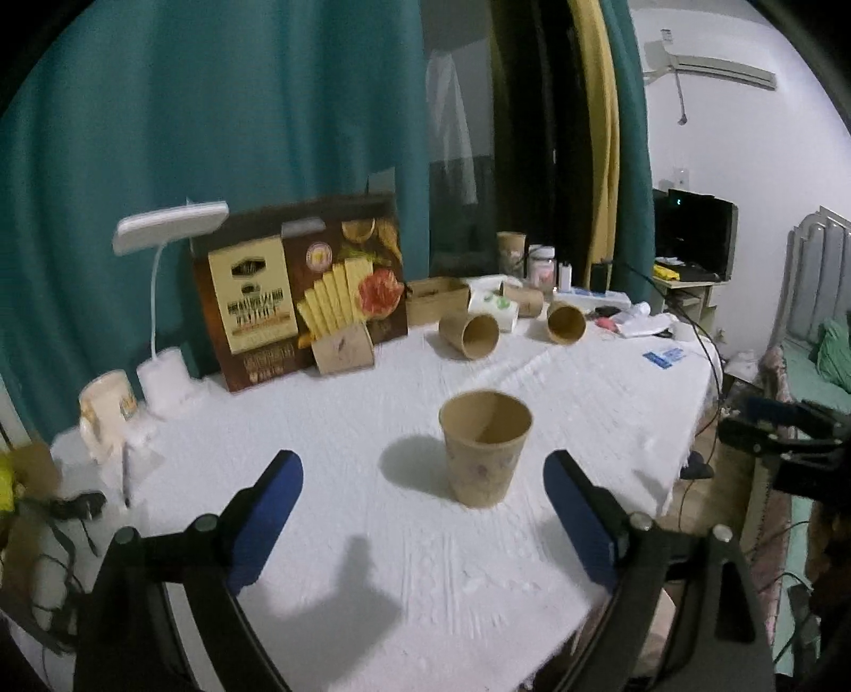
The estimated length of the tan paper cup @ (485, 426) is 9.8 centimetres.
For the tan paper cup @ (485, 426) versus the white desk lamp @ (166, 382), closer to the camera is the tan paper cup.
